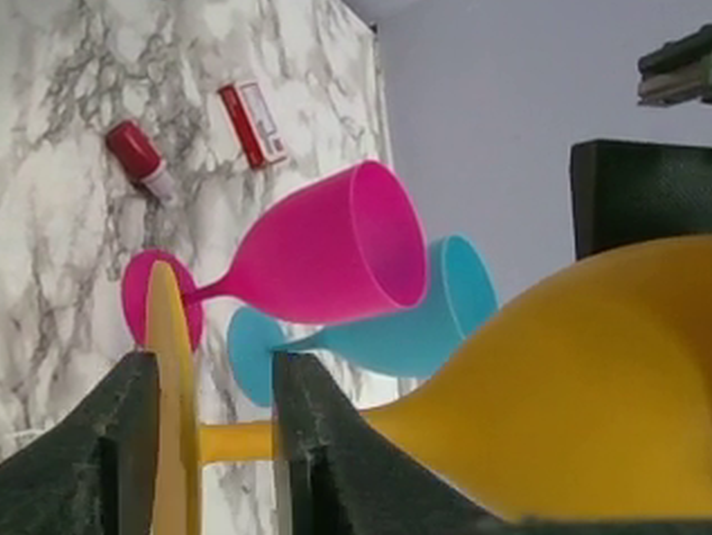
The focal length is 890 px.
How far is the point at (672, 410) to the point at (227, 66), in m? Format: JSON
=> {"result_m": 0.58}
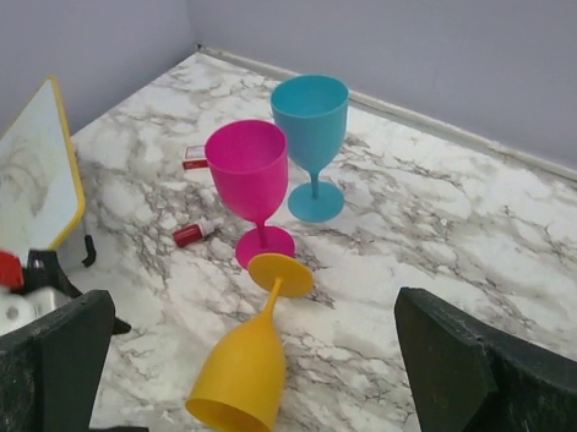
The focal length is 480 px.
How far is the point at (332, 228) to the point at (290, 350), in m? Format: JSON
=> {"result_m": 0.18}
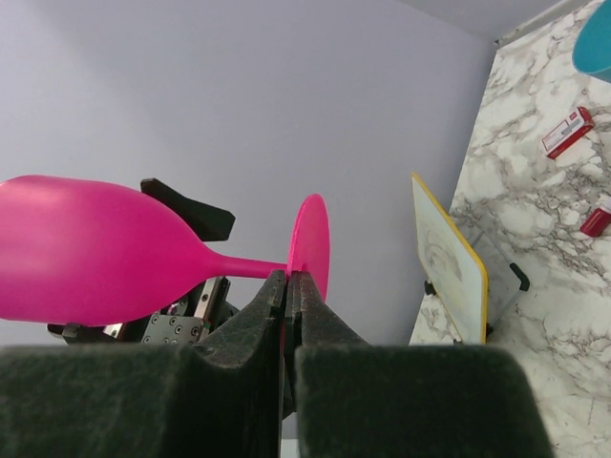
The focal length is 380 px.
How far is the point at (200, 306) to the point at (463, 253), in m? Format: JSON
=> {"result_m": 0.37}
